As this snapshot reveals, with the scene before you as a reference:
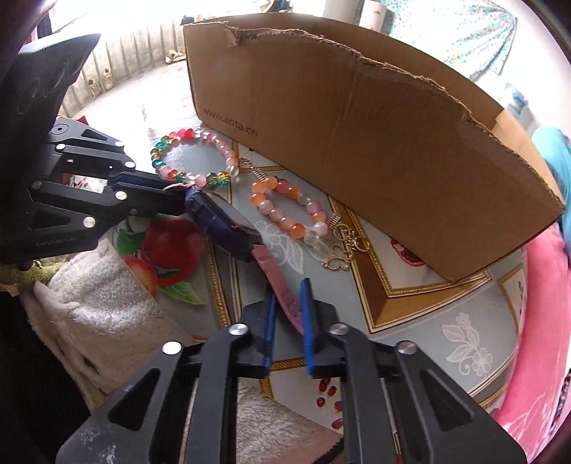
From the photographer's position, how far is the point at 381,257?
142mm

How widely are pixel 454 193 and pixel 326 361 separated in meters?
0.10

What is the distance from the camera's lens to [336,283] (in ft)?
0.43

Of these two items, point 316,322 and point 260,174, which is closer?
point 316,322

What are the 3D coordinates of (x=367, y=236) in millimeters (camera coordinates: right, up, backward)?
(53, -1, -149)

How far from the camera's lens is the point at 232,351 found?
0.07 m

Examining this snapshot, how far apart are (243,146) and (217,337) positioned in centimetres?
16.3

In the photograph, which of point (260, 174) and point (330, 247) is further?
point (260, 174)

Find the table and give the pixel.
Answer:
(410, 321)

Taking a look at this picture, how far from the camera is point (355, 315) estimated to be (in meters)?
0.12

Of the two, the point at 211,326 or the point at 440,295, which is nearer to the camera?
the point at 211,326

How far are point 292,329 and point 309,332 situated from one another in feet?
0.13

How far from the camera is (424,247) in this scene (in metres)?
0.13

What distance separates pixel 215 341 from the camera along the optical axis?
0.07 metres

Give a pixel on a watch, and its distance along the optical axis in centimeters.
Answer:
[221, 221], 11.1 centimeters

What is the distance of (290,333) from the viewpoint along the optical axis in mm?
112

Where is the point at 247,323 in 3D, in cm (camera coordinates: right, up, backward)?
(-1.8, -3.6, -8.3)

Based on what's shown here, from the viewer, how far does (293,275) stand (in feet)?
0.43

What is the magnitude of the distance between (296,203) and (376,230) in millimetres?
61
